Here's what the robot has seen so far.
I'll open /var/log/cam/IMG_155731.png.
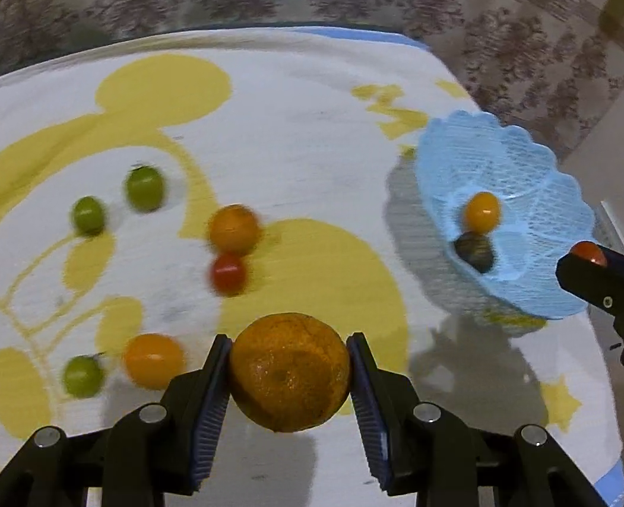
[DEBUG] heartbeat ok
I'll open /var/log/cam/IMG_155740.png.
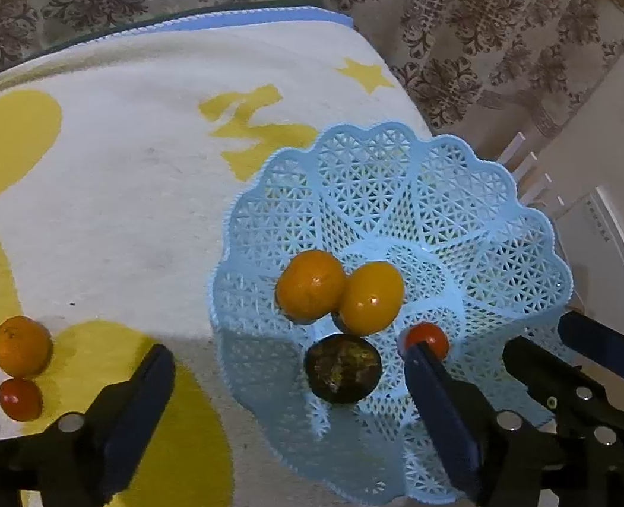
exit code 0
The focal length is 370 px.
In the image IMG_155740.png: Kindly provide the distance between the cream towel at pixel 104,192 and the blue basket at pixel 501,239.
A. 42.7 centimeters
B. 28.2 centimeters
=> B
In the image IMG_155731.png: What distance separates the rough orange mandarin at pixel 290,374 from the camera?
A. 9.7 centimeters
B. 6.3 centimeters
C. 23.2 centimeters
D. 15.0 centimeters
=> A
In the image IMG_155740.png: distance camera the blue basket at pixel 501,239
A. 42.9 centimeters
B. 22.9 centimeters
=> B
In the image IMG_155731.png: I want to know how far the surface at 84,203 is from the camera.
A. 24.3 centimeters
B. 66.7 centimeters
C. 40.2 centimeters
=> A
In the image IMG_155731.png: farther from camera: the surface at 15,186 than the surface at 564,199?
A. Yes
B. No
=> B
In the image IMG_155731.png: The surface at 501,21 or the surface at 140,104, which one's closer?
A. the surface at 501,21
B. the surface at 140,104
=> B
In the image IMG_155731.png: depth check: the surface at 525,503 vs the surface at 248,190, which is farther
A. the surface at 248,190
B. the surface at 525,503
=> A
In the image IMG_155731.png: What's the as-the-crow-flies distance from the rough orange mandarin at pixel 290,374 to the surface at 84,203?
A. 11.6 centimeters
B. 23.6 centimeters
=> B
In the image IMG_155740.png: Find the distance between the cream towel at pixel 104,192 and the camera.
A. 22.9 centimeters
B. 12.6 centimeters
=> A
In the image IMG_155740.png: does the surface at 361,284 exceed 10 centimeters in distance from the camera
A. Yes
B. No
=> A
